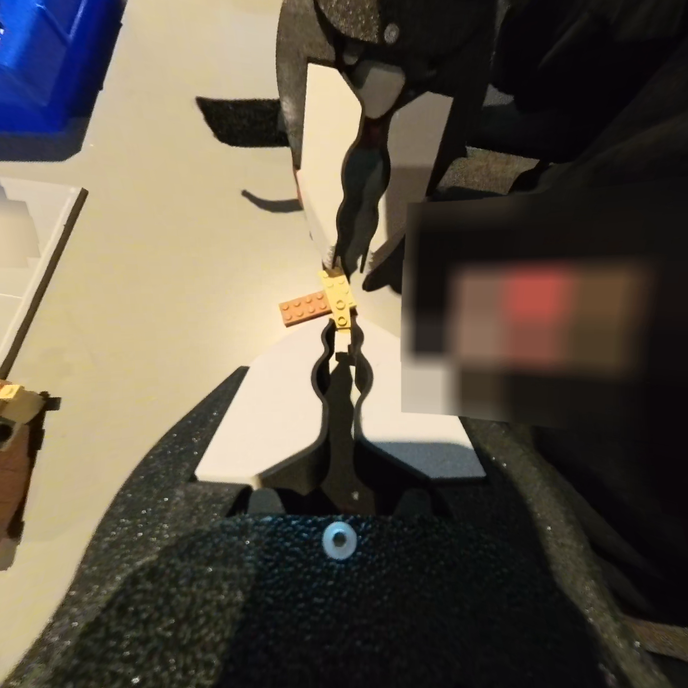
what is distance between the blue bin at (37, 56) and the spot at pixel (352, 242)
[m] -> 0.253 meters.
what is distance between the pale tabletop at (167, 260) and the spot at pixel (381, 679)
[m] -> 0.239 meters.
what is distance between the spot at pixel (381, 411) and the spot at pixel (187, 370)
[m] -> 0.157 meters.
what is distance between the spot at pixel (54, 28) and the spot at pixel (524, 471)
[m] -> 0.389 meters.
